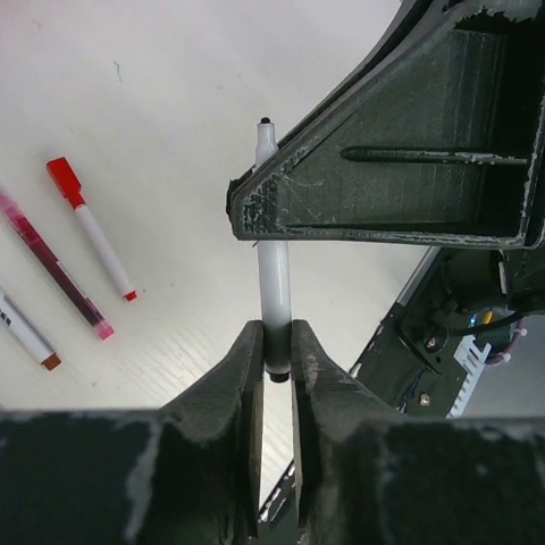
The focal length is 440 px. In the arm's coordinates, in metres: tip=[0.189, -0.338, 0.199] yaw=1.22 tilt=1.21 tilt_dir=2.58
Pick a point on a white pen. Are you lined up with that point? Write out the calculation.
White pen: pixel (64, 176)
Going straight down, the gripper lands at: (152, 366)
Error right in the image ≈ -0.071 m
Error up in the image ≈ 0.121 m
Image right, in the arm's axes = (cos(yaw), sin(yaw)) = (cos(1.22), sin(1.22)) = (0.344, 0.939)
Image up, in the arm's axes = (-sin(yaw), cos(yaw)) = (-0.939, 0.344)
Move = error right × image right + error up × image up = -0.071 × (0.344, 0.939) + 0.121 × (-0.939, 0.344) = (-0.138, -0.025) m
Target = tip + move = (0.189, -0.338) + (-0.138, -0.025) = (0.051, -0.363) m
Distance to move = √((-0.138)² + (-0.025)²) = 0.140 m
Lined up (within 0.02 m)? 0.140 ≥ 0.02, so no
